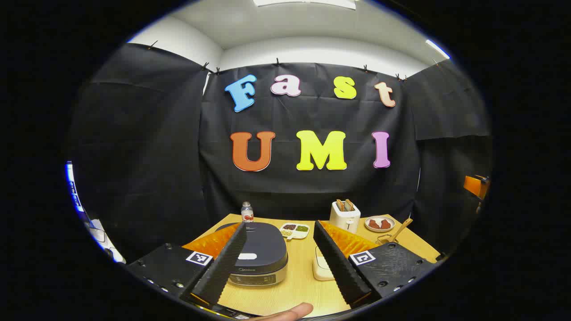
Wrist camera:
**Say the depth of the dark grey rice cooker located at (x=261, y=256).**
The camera is 27.2 cm from the dark grey rice cooker located at (x=261, y=256).

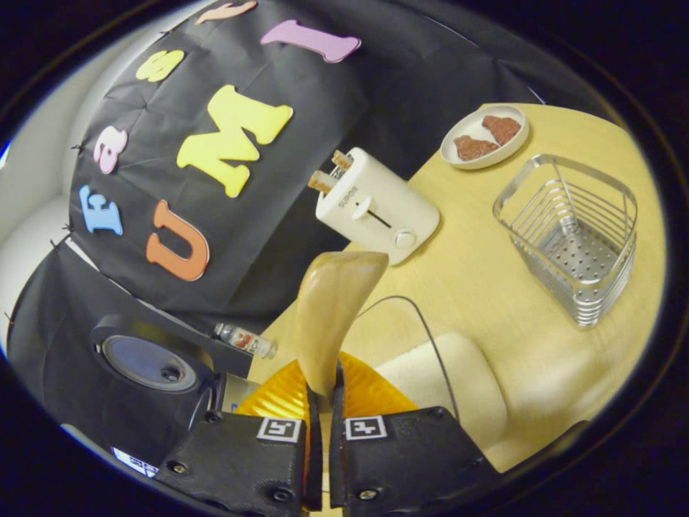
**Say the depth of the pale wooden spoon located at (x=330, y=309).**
The camera is 8.6 cm from the pale wooden spoon located at (x=330, y=309).

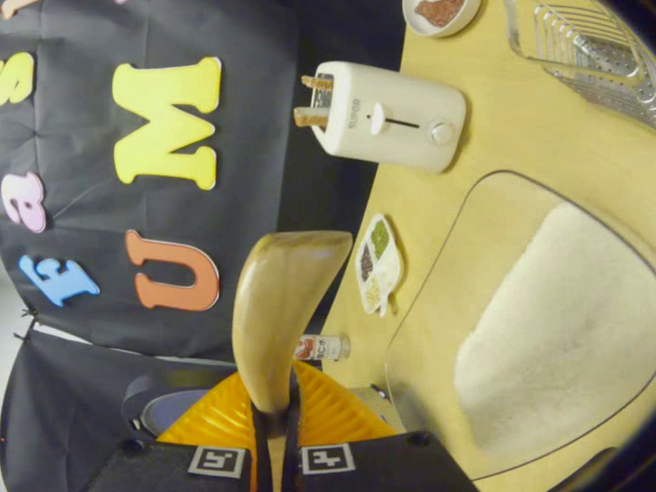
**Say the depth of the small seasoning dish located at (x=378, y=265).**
The camera is 57.7 cm from the small seasoning dish located at (x=378, y=265).

